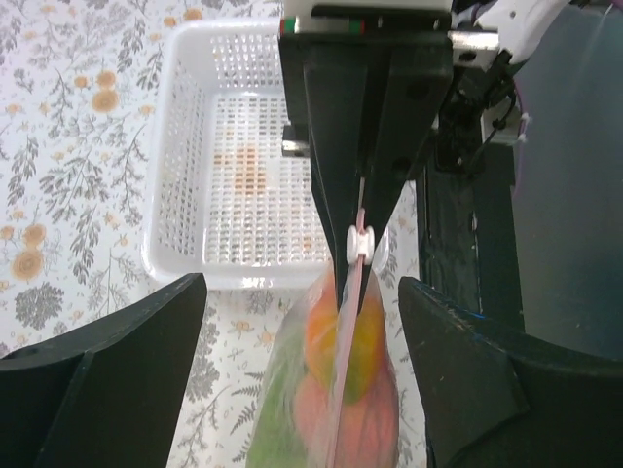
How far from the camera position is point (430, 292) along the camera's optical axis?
0.119 metres

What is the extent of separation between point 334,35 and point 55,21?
2.305 ft

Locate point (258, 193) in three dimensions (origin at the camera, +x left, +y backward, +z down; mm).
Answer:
(63, -535, -61)

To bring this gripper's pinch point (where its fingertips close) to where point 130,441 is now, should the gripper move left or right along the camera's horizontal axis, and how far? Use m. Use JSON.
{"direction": "left", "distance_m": 0.038}

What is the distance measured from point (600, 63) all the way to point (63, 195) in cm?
85.0

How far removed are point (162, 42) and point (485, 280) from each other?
60.7 centimetres

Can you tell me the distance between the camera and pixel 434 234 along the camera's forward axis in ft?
1.714

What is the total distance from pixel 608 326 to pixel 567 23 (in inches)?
19.56

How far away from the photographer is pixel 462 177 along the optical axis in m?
0.547

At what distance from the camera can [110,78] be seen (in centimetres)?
58.9

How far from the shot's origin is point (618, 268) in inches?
20.15

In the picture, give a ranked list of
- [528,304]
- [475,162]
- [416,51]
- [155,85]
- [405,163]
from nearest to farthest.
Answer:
1. [416,51]
2. [405,163]
3. [528,304]
4. [475,162]
5. [155,85]

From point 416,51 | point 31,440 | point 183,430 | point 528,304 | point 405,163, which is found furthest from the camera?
point 528,304

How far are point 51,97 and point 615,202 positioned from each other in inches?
33.47

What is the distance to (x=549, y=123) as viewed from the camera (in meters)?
0.577

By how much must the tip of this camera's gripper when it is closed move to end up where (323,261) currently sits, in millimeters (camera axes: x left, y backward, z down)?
(-28, -358, 14)

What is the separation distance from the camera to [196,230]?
0.503 meters

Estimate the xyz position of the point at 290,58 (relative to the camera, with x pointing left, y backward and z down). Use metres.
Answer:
(0.005, -0.140, -0.066)

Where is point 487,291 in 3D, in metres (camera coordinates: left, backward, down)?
(-0.241, -0.499, 0.070)

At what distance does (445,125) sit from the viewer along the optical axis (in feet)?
1.832

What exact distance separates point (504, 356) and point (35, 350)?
0.301 ft

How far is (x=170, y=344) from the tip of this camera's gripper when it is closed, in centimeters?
5.5

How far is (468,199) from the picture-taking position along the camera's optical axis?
538 mm

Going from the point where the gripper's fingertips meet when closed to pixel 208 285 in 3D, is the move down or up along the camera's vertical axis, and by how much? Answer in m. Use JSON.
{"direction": "down", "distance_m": 0.030}

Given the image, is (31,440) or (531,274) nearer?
(31,440)

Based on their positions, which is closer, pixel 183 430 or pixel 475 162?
pixel 183 430
